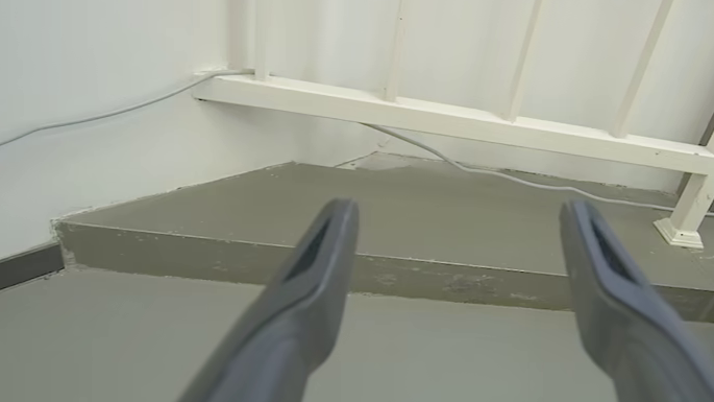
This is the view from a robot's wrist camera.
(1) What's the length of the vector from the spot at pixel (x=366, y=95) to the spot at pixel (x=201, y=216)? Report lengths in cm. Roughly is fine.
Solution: My estimate is 30 centimeters.
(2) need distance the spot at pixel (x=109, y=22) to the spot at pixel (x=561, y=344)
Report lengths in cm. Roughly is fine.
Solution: Roughly 74 centimeters in a straight line.
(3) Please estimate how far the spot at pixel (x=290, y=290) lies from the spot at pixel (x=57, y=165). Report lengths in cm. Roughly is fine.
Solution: They're about 71 centimeters apart.
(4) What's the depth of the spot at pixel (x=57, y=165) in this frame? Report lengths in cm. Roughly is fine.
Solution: It's roughly 70 centimeters from the lens.
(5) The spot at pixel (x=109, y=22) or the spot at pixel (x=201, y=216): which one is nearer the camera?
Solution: The spot at pixel (x=109, y=22) sits closer.
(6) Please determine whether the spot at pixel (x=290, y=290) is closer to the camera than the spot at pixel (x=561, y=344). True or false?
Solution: True.
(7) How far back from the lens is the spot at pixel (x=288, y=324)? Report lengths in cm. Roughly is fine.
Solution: Depth: 8 centimeters.
